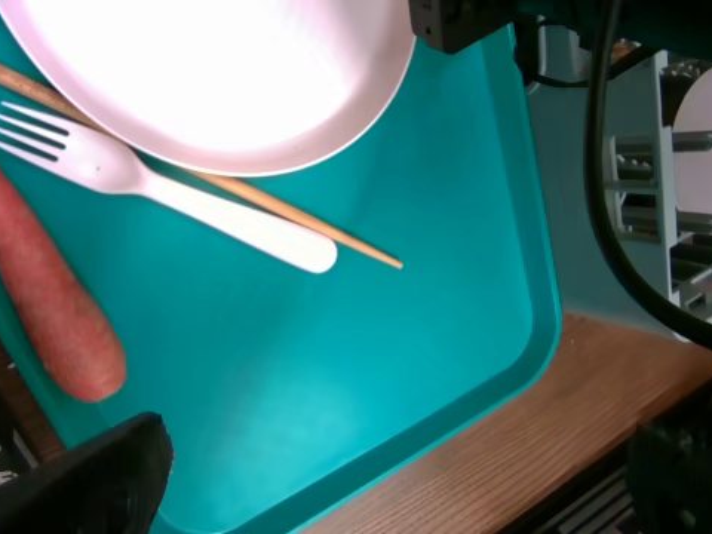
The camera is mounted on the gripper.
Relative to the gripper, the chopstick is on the left.
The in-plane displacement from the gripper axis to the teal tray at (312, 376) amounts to 0.052 m to the left and 0.112 m down.
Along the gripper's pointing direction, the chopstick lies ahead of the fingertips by 0.139 m.
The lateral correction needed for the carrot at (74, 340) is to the left.
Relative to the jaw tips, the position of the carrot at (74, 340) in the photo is higher.
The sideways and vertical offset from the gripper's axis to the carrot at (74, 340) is 0.139 m to the left and 0.046 m down.
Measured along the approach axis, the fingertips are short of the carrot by 0.099 m.
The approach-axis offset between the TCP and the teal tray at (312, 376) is 0.159 m.
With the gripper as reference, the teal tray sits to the left.
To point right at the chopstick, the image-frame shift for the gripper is up.
